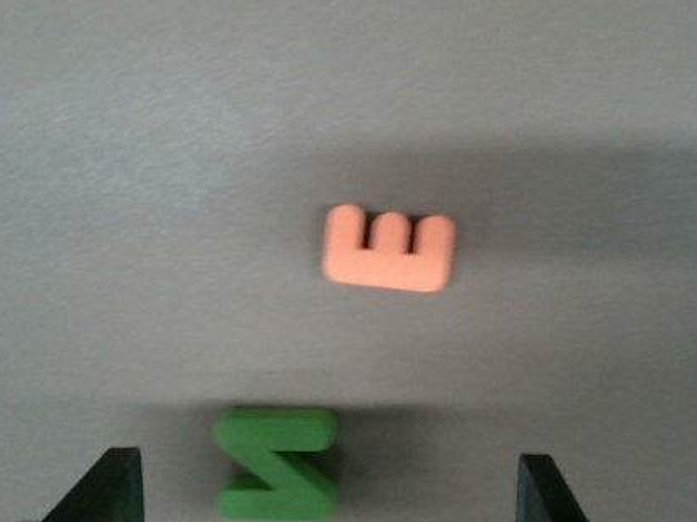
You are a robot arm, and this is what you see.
depth from camera for the point at (524, 167)
[cm]
Answer:
16.9
depth from camera for the point at (88, 198)
[cm]
Answer:
17.8
depth from camera for the point at (664, 274)
[cm]
Answer:
17.0
